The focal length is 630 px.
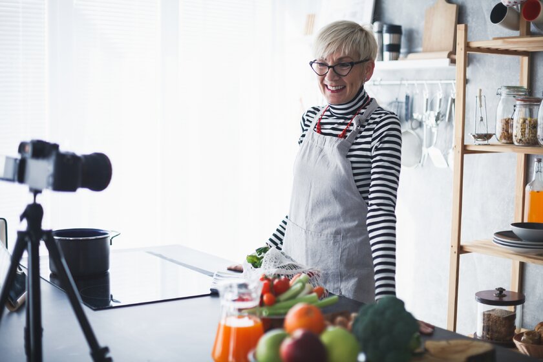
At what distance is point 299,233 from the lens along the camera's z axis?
7.25ft

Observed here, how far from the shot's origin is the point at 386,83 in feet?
12.3

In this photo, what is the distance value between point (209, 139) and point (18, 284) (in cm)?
242

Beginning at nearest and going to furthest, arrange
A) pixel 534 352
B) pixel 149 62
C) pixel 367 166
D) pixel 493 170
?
pixel 367 166
pixel 534 352
pixel 493 170
pixel 149 62

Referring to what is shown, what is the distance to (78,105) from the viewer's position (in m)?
3.55

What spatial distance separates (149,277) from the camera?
80.4 inches

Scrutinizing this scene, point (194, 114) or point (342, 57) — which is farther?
point (194, 114)

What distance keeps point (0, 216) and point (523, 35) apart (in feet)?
8.97

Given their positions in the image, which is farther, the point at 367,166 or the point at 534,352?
the point at 534,352

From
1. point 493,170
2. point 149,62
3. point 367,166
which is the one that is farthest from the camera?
point 149,62

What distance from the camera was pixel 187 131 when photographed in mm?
3957

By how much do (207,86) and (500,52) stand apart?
1.86 meters

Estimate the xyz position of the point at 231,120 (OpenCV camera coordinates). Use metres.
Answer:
(-0.26, -0.40, 4.14)

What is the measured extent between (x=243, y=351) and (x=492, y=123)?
2.44 meters

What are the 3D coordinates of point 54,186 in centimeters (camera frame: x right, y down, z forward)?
(-38, 1, 110)

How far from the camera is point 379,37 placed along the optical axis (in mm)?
3637

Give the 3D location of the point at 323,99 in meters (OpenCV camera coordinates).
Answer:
(0.35, -0.54, 4.19)

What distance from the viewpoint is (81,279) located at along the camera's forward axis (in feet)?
6.48

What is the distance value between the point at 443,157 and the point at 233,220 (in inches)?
58.0

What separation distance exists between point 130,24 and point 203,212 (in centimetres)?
125

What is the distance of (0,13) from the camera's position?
327 centimetres

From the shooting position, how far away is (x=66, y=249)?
6.34ft

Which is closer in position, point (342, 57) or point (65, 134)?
point (342, 57)
